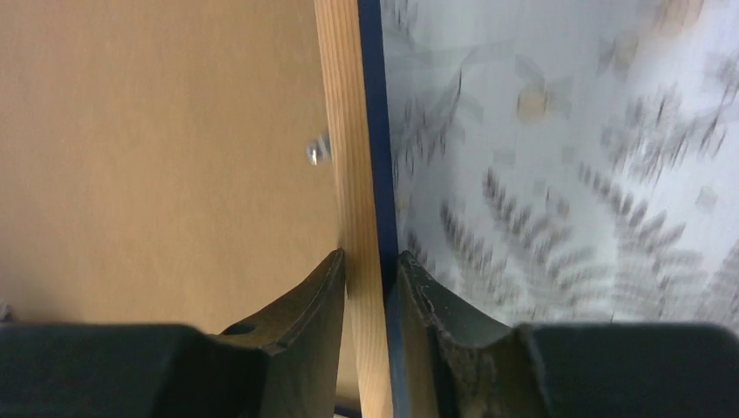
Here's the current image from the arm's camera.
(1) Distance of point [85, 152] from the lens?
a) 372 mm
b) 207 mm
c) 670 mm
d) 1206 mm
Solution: b) 207 mm
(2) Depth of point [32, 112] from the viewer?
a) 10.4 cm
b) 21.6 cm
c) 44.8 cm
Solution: b) 21.6 cm
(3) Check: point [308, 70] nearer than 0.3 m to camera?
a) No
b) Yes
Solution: b) Yes
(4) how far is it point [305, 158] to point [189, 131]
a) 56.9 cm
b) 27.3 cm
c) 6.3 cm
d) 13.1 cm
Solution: c) 6.3 cm
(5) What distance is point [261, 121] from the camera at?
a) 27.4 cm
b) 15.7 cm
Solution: b) 15.7 cm
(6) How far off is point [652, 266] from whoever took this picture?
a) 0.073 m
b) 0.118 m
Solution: b) 0.118 m
